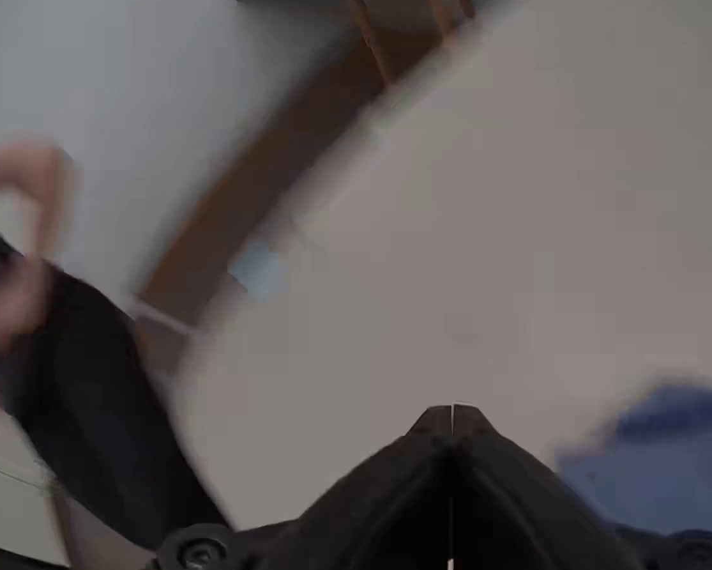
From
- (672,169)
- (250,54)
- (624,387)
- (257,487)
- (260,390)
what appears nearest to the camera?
(624,387)

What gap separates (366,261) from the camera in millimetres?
473

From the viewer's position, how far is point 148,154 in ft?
4.03

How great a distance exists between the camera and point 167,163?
1287 mm

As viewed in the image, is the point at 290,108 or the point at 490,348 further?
the point at 290,108

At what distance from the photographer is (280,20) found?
4.138 ft

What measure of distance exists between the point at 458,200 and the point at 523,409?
27.5cm

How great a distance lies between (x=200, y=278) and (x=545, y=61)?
1473 millimetres

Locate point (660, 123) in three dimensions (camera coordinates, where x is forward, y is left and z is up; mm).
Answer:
(310, -372, 205)

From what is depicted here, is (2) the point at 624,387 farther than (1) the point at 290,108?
No

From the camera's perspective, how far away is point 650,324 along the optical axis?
23.1cm

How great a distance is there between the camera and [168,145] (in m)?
1.26

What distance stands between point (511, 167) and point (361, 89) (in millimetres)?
1427

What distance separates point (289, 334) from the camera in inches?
18.95

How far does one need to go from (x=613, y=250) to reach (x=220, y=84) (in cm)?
148.6

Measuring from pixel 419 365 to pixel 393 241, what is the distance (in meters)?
0.18

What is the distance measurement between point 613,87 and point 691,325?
0.39 meters

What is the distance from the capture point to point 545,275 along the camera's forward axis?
0.32m

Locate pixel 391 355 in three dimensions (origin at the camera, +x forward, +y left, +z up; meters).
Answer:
(0.371, -0.035, -0.073)

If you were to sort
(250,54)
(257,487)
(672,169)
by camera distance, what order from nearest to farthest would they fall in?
1. (672,169)
2. (257,487)
3. (250,54)

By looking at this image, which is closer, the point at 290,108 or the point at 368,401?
the point at 368,401

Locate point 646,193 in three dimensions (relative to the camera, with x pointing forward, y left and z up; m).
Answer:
(0.285, -0.299, 0.093)

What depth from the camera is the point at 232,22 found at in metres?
1.18
